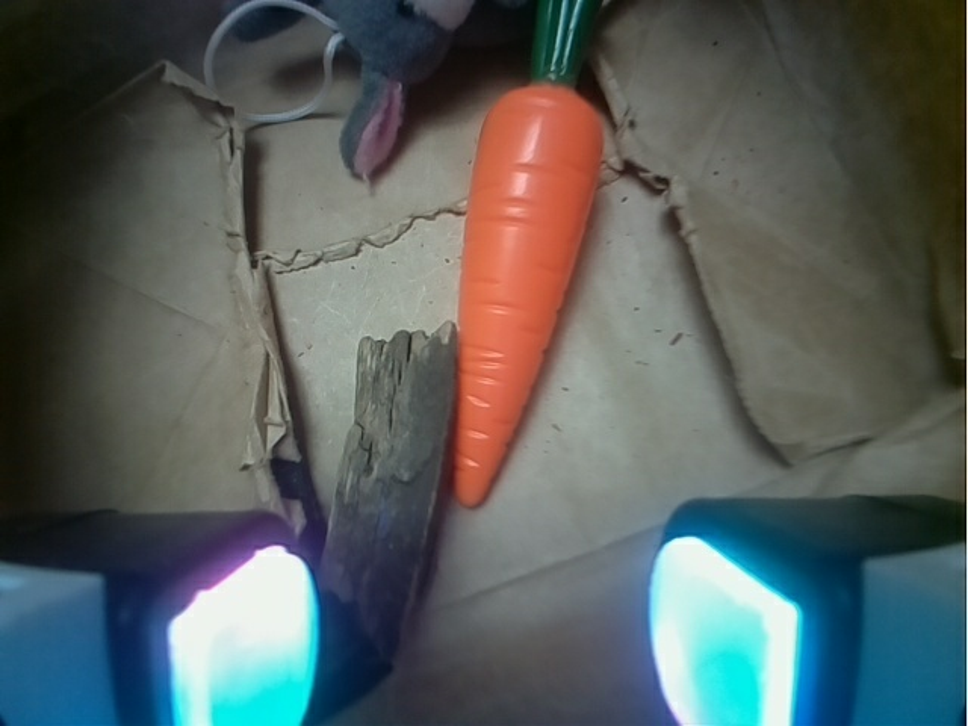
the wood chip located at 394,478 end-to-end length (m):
0.066
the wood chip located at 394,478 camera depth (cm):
10.8
